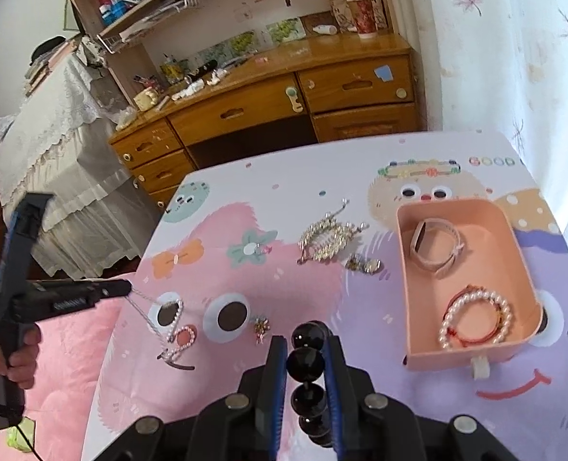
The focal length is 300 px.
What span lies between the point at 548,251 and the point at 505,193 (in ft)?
0.359

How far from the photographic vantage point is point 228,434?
0.058 m

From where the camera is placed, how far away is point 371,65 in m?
0.731

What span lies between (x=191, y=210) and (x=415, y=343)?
0.448 meters

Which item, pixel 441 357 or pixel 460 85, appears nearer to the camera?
pixel 441 357

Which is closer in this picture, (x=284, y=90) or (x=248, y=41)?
(x=284, y=90)

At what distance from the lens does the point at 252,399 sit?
0.074 meters

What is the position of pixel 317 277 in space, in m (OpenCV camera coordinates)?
(0.040, 0.055, 0.344)

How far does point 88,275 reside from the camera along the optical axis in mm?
1598

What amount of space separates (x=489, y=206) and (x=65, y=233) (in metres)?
1.882

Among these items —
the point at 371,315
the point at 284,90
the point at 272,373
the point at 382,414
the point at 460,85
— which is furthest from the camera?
the point at 284,90

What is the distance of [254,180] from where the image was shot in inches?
20.87

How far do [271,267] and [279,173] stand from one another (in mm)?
202

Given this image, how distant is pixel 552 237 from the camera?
25.7 cm

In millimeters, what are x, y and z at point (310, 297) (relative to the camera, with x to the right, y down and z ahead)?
(29, 76, 329)

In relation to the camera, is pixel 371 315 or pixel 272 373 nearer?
pixel 272 373

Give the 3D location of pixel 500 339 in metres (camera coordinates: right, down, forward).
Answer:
(0.203, 0.096, 0.207)

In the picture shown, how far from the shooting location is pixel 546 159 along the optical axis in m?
0.277

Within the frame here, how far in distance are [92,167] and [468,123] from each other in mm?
1375

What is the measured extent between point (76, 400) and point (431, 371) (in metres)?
0.757

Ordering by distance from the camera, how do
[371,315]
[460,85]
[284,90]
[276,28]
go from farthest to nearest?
[276,28], [284,90], [460,85], [371,315]

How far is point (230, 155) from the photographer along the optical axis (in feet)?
3.736

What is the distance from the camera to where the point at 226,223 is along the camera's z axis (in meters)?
0.474
